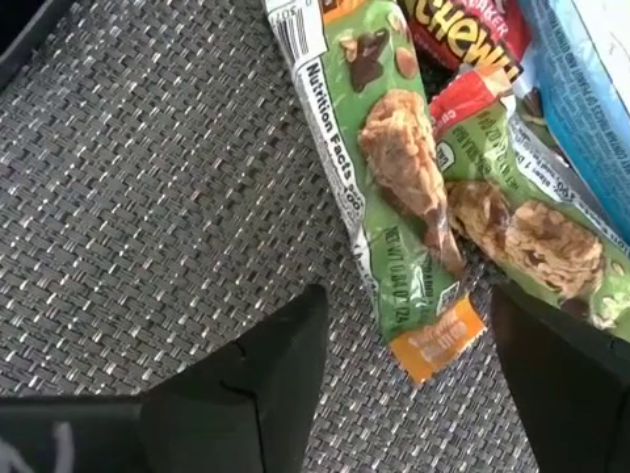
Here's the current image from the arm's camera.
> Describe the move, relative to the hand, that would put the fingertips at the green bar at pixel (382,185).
left: 0.4 inches, up: 1.3 inches, back: 0.2 inches
